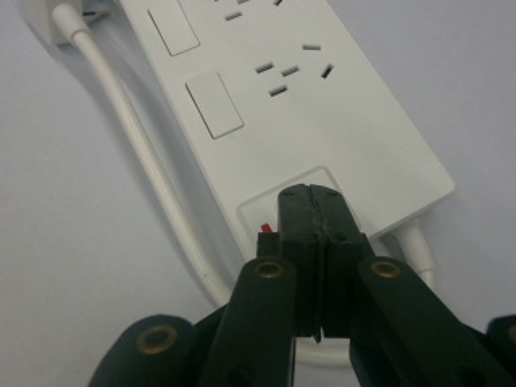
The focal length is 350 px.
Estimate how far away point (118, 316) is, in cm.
13.6
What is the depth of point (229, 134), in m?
0.13
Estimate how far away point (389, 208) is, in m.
0.12
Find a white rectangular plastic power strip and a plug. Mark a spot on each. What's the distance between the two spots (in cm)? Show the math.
White rectangular plastic power strip: at (291, 115), depth ≈ 13.7 cm
Plug: at (42, 24), depth ≈ 16.2 cm
Offset in the image plane ≈ 12.4 cm
Depth offset = 16.2 − 13.7 = 2.5 cm
Total distance = √(offset in the image plane² + depth offset²) = √(12.4² + 2.5²) = 12.6 cm
